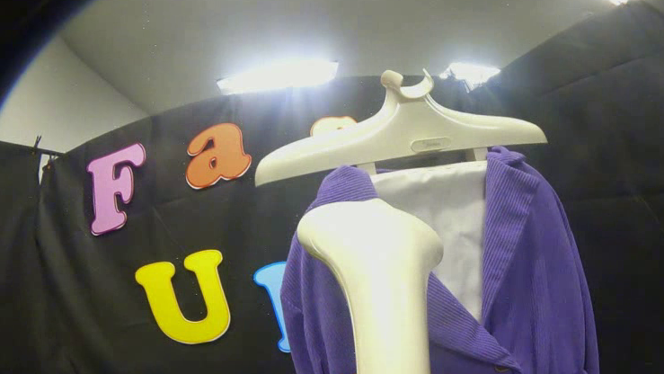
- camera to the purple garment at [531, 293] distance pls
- Maybe 0.240 metres.
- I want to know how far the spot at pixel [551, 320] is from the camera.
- Its depth is about 0.226 metres.
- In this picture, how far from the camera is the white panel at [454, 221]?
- I'd estimate 0.286 metres.
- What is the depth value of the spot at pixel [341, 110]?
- Roughly 1.031 metres.
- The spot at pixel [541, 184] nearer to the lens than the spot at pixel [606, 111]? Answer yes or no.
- yes
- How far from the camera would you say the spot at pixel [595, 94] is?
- Depth: 0.522 metres.
